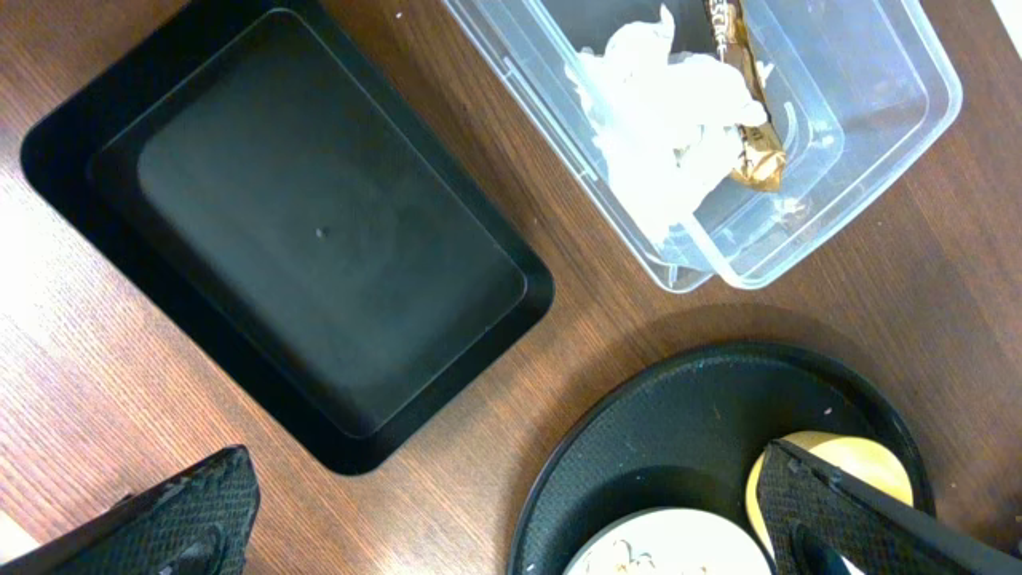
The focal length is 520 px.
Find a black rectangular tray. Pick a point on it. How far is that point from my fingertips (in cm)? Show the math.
Where the fingertips would meet: at (507, 472), depth ≈ 9.5 cm
Black rectangular tray: at (240, 162), depth ≈ 33.3 cm
Ahead = object depth - fingertip depth = 33.3 - 9.5 = 23.8 cm
Right of the fingertips ≈ -17.5 cm
Down from the fingertips ≈ -11.6 cm
Straight-line distance = sqrt(ahead^2 + right^2 + down^2) = sqrt(23.8^2 + (-17.5)^2 + (-11.6)^2) = 31.7 cm
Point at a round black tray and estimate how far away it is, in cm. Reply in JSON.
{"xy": [661, 449], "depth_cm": 39.8}
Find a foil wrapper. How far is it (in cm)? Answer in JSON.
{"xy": [757, 173], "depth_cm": 36.7}
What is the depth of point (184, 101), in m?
0.325
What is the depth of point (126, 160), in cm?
32.2
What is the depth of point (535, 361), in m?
0.379
